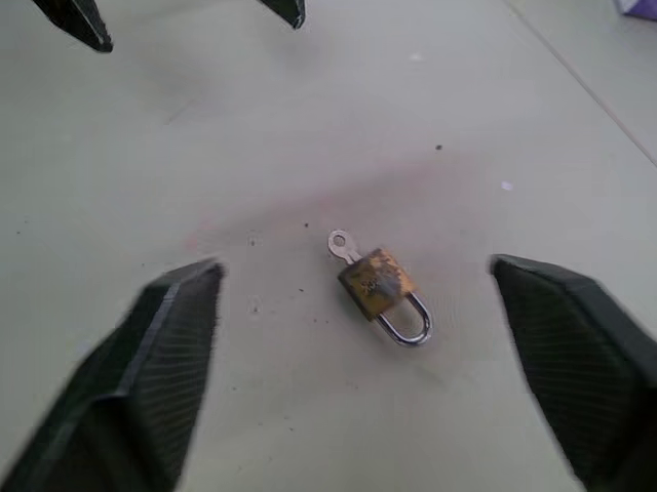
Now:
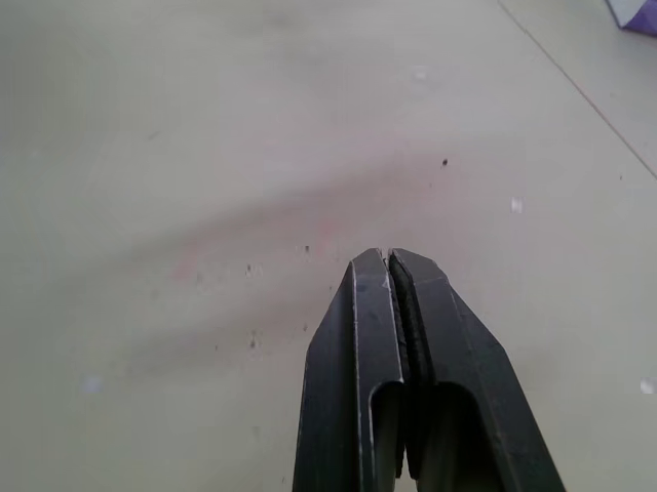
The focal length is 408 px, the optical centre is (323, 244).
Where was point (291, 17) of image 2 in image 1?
[316, 15]
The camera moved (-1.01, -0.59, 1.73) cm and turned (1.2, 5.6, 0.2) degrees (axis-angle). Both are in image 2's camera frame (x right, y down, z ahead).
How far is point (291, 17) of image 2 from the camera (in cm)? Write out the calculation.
Match in image 1: (316, 15)
Lens distortion: small
Corrected for the turn = (316, 15) rotated by (-1.2, -5.6, -0.2) degrees = (275, 25)
Disparity in x = 275 − 291 = -16 px
Pixels from centre = 275 − 323 = -48 px
Depth = (focal length × move right − pixels from centre × move ahead) ÷ disparity = (408 × (-1.01) − (-48) × 1.73) ÷ (-16) = (-412.08 − (-83.04)) ÷ (-16) = -329.04 ÷ (-16) = 20.6 cm
